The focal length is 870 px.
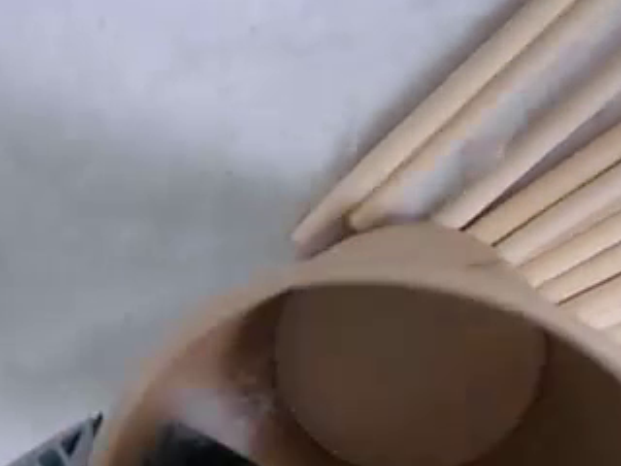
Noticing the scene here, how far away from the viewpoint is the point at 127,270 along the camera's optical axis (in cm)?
17.2

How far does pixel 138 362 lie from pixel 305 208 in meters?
0.049

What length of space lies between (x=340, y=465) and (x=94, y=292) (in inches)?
2.36

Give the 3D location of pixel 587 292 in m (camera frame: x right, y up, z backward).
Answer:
(0.055, -0.012, -0.187)

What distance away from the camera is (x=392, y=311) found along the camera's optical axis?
0.168 meters

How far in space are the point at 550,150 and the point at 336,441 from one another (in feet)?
0.228

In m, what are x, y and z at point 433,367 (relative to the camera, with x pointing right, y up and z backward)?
(0.023, -0.026, -0.170)

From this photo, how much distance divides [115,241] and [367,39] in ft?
0.198

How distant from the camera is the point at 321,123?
0.540 ft

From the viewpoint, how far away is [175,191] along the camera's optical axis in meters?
0.166

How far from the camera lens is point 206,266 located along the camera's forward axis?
0.174 m

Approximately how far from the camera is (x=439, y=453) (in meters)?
0.175

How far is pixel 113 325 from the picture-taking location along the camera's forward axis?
0.177m

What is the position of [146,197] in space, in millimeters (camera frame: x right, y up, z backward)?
(-31, 7, -166)

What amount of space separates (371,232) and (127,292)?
0.050 m

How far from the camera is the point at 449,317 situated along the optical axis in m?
0.167

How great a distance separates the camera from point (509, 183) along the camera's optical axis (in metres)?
0.175
